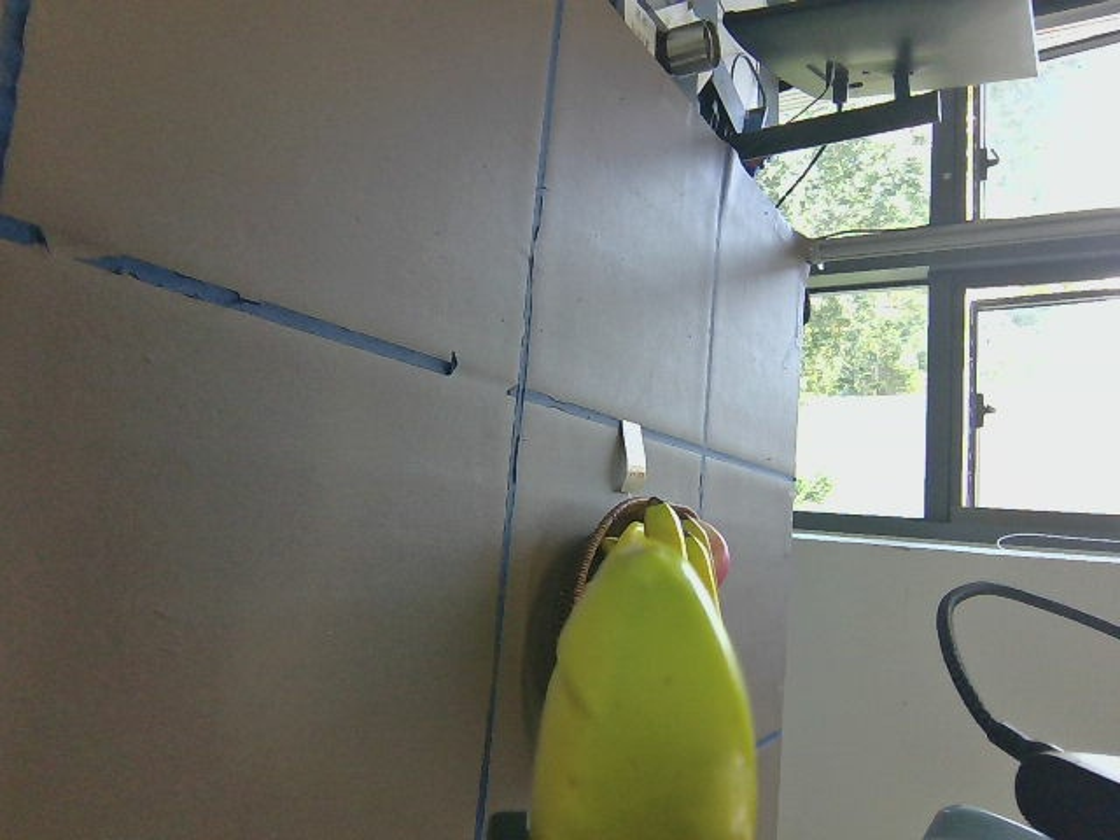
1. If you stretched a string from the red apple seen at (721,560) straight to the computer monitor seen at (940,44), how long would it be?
~72.2 centimeters
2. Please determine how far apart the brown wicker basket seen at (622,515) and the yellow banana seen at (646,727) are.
About 57.4 centimeters.
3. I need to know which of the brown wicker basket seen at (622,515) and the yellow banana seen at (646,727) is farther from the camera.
Looks like the brown wicker basket.
